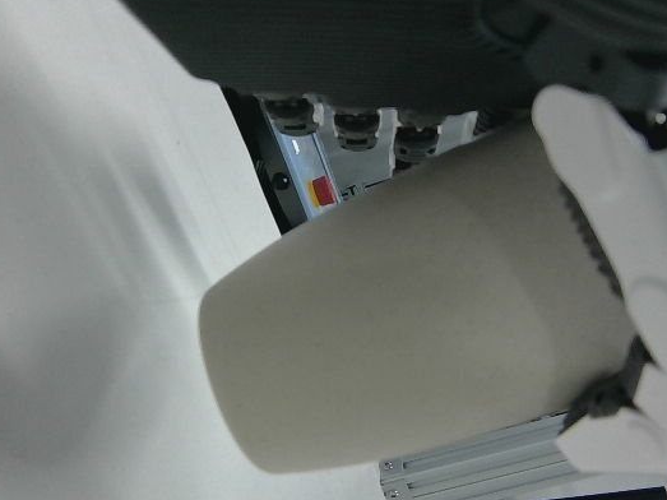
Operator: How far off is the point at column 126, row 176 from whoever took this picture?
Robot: Approximately 10.4 inches
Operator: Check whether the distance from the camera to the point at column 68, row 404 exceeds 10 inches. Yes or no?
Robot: No
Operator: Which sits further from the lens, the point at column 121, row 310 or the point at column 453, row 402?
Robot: The point at column 121, row 310
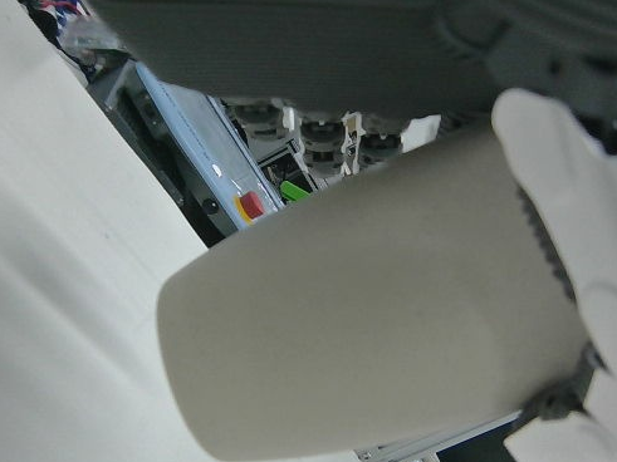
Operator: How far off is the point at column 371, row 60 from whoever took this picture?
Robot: Approximately 3.2 inches
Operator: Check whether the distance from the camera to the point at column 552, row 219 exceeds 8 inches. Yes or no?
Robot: No
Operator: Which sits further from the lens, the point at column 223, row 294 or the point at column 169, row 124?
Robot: The point at column 169, row 124
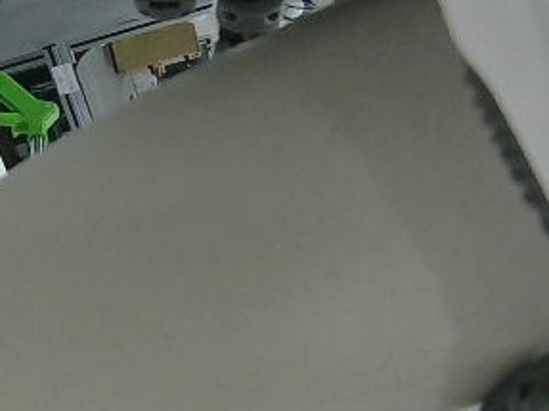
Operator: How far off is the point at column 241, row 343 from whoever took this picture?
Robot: Approximately 4.6 inches
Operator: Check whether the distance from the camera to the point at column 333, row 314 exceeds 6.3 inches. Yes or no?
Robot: No
